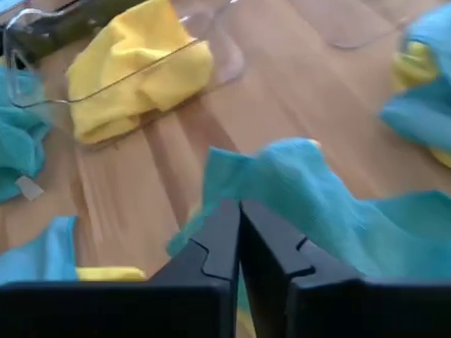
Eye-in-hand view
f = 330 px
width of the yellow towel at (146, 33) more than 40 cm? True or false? False.
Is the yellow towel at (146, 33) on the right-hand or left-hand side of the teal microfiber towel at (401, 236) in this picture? Left.
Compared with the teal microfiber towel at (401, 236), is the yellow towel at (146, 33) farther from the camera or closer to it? Farther.
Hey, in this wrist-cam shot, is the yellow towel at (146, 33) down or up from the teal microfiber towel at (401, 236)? Up.
